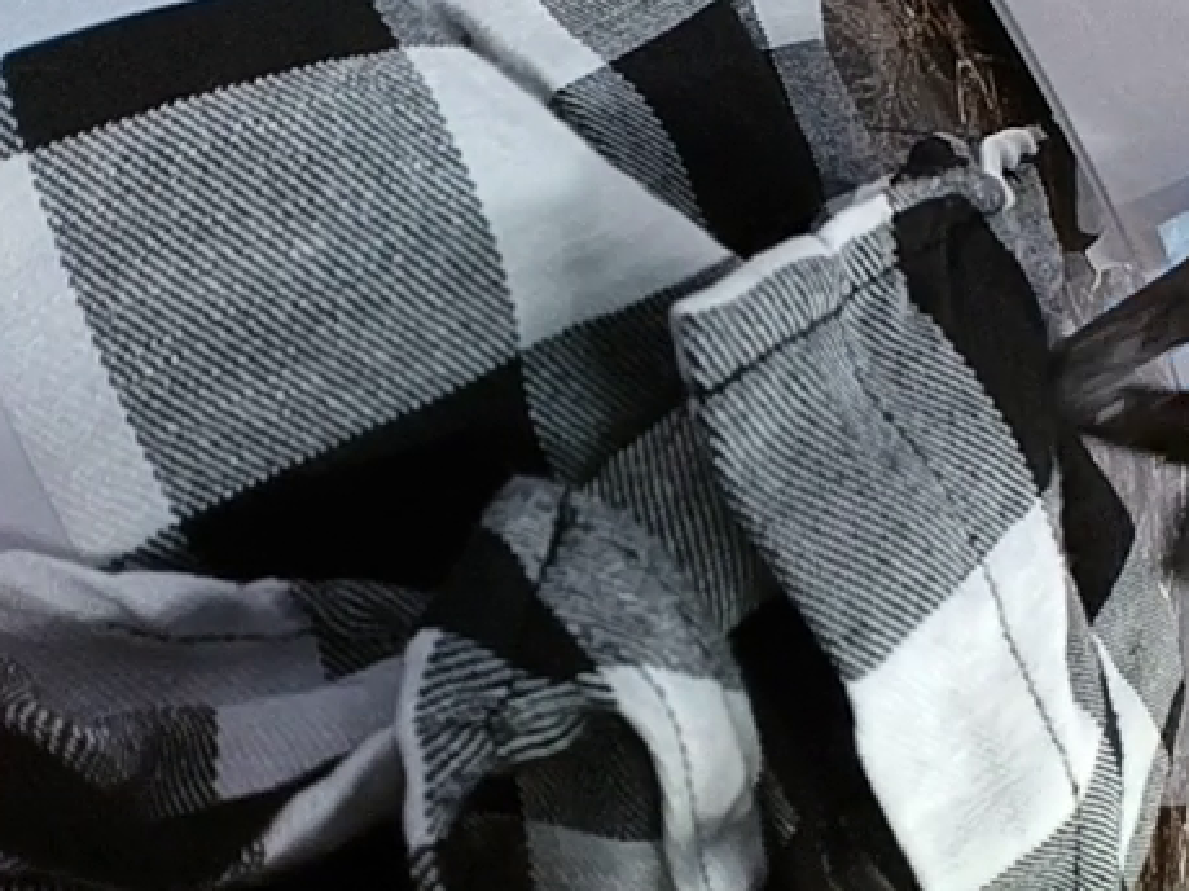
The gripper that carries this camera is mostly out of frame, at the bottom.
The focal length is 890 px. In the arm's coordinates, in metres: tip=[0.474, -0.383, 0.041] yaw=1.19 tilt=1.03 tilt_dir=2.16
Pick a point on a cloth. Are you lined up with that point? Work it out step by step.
Cloth: pixel (602, 591)
Spot straight below the gripper: (625, 857)
Gap right in the image ≈ -0.020 m
Gap up in the image ≈ 0.029 m
Image right, in the arm's axes = (cos(yaw), sin(yaw)) = (cos(1.19), sin(1.19)) = (0.372, 0.928)
Image up, in the arm's axes = (-sin(yaw), cos(yaw)) = (-0.928, 0.372)
Move = gap right · image right + gap up · image up = -0.020 · (0.372, 0.928) + 0.029 · (-0.928, 0.372) = (-0.034, -0.008) m
Goal = tip + move = (0.474, -0.383) + (-0.034, -0.008) = (0.440, -0.391) m
Length of the move = √((-0.034)² + (-0.008)²) = 0.035 m
Lined up (within 0.02 m)? 0.035 ≥ 0.02, so no
